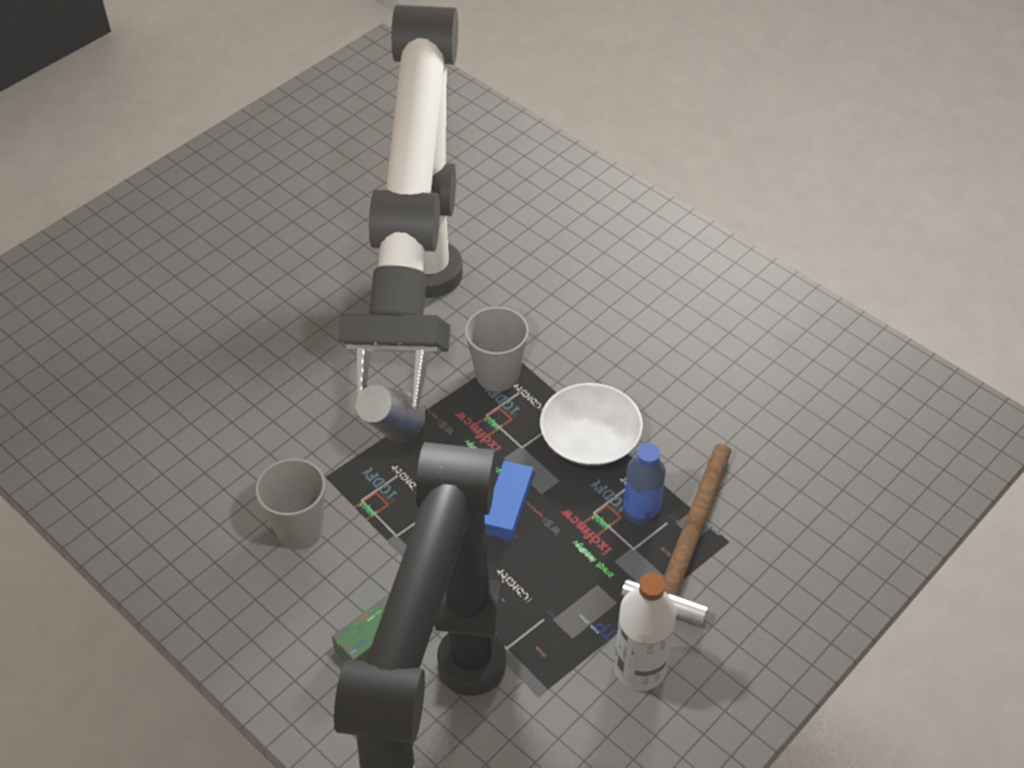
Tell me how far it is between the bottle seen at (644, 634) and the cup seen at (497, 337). 1.9ft
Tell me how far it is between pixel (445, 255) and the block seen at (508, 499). 1.5ft
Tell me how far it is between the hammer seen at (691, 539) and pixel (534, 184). 2.5ft
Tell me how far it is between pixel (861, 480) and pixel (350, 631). 2.4ft
